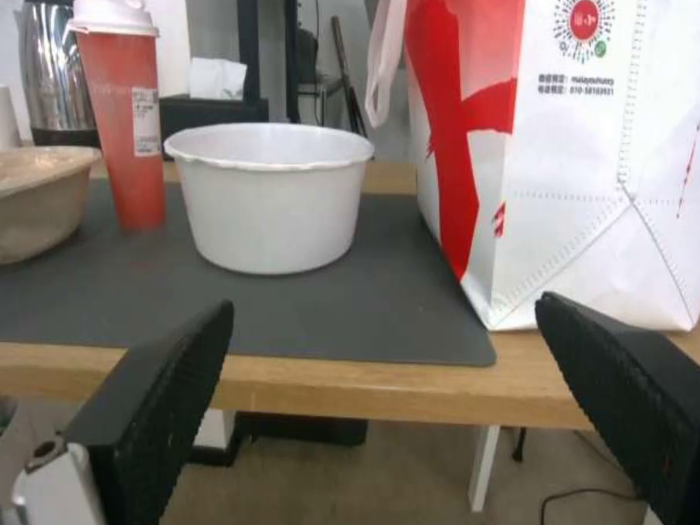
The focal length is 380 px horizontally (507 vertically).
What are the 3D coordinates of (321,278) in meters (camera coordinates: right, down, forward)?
(-0.029, 0.013, 0.396)

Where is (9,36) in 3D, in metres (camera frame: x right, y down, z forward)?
(-0.773, -0.385, 0.857)

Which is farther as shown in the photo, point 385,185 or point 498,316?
point 385,185

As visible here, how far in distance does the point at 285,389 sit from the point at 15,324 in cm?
23.3

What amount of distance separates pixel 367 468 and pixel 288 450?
27.2 cm

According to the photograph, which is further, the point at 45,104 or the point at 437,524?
the point at 437,524

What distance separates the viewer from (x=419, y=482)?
1.219 metres

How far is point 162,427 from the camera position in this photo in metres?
0.081

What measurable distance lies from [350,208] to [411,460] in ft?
3.489

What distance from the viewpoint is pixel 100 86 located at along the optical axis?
42.0 cm

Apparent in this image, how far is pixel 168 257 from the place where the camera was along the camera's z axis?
1.377ft

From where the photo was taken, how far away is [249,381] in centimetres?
27.1

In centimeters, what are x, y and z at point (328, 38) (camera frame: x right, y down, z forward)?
(-15.9, -127.1, 284.3)

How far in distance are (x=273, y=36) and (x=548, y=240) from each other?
50.57 inches

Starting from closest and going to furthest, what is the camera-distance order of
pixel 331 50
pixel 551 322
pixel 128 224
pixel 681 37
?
pixel 551 322, pixel 681 37, pixel 128 224, pixel 331 50

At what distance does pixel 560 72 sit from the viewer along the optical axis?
0.945ft

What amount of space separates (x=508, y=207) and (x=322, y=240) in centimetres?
18.3

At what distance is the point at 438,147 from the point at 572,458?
1.381m

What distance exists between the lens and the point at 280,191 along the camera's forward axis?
1.148 feet

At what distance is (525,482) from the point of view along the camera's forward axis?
4.110ft

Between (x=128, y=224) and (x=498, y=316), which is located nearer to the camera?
(x=498, y=316)

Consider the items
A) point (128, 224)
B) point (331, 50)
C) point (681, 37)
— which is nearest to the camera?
point (681, 37)

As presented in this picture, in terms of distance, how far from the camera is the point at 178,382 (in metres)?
0.087
